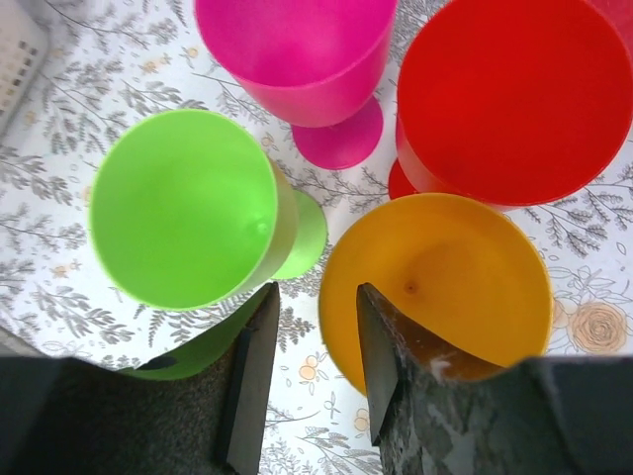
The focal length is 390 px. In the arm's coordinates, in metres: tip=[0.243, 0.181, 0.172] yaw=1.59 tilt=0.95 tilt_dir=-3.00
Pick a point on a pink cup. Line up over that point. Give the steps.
Pink cup: pixel (309, 58)
Where the gripper would land: (319, 290)
Gap right in the picture ~ -0.019 m
Gap up in the picture ~ 0.136 m
Picture right, in the arm's axes = (cos(yaw), sin(yaw)) = (cos(1.59), sin(1.59)) = (-0.019, 1.000)
Picture up, in the arm's axes = (-sin(yaw), cos(yaw)) = (-1.000, -0.019)
Move = gap right * picture right + gap up * picture up = -0.019 * (-0.019, 1.000) + 0.136 * (-1.000, -0.019) = (-0.136, -0.022) m
Goal = tip + move = (0.243, 0.181) + (-0.136, -0.022) = (0.107, 0.159) m
Length of the move = sqrt((-0.136)**2 + (-0.022)**2) = 0.138 m
Lined up before the move (within 0.02 m)? 0.138 >= 0.02, so no
